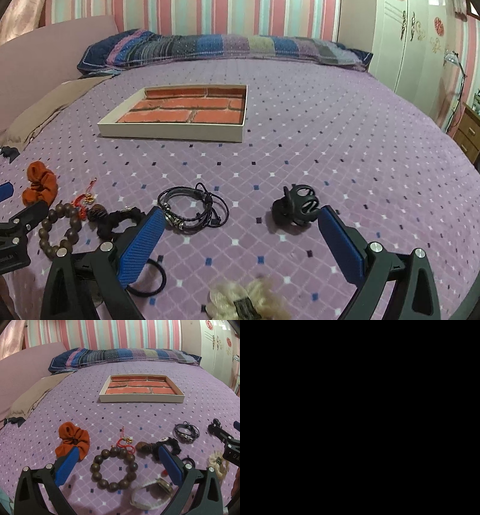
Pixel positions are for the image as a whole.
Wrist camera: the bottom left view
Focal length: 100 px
### What distance separates the bed @ [134, 415] from the camera?
~29.7 cm

### I want to know how far the tan cloth @ [38, 393] is from the camera.
~49.9 cm

### the orange scrunchie @ [72, 438] further than 30 cm from cam
no

### Give the depth of the tray @ [141, 398] relative to the camera.
~34.0 cm

### Work out how far the watch @ [152, 493] is from the camera's viewpoint.
~13.6 cm

### Give me the direct distance from the watch @ [152, 493] to the tray @ [141, 398].
~29.7 cm

